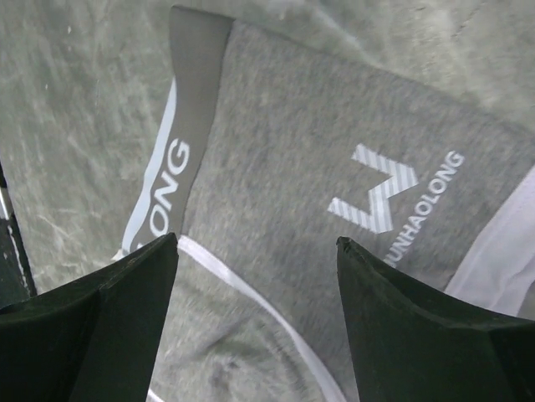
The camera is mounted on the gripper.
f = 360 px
> To center the gripper on the grey cloth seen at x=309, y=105, go left or right?
right
> What is the remaining forward travel for the fingers to reach the grey cloth? [centimeters]
5.9
